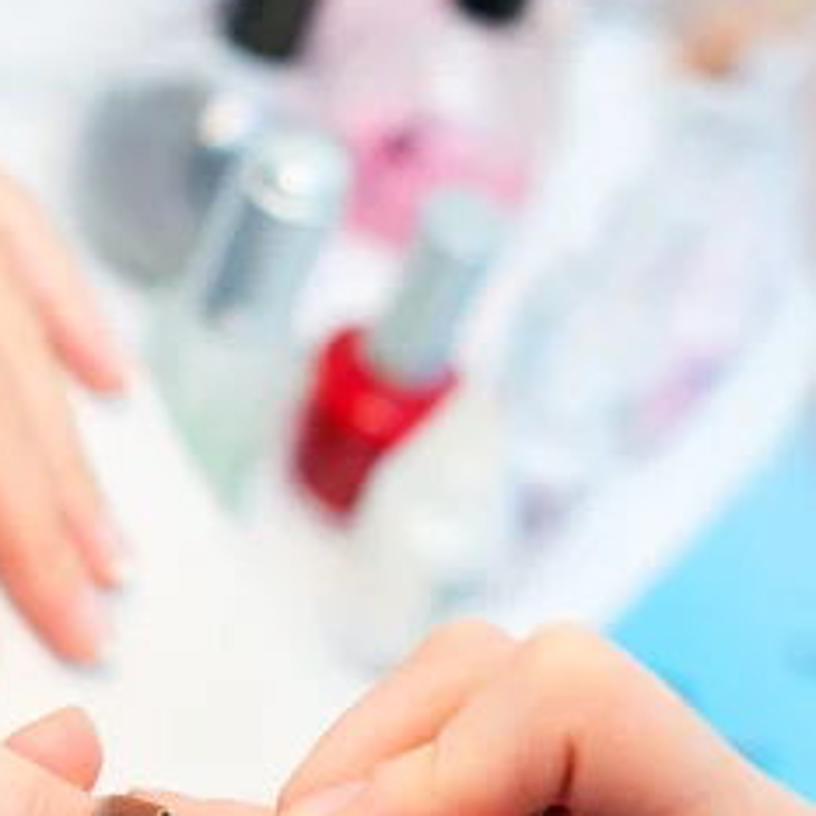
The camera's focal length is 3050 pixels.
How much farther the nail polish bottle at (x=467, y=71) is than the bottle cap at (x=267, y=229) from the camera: 119 mm.
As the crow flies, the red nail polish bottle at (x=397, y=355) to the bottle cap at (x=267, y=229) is 49 mm.
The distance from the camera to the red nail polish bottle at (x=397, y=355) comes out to 532 mm.
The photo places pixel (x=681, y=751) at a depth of 379 mm.
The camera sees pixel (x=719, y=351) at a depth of 608 mm.
